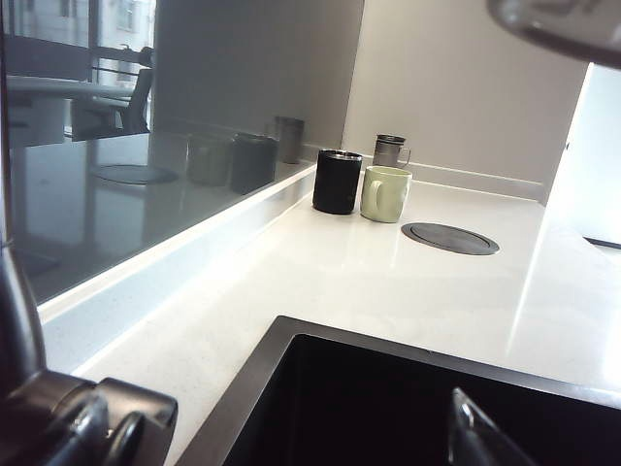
### Gripper fingertips — closer to the faucet or the dark basin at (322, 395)?
faucet

